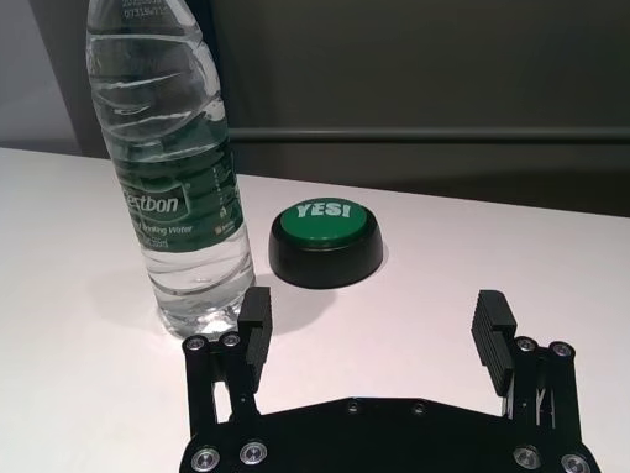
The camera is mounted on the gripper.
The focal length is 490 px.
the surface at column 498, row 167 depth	0.928 m
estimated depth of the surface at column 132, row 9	0.211 m
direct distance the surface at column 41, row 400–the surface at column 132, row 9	0.214 m
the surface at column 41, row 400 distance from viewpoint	0.278 m
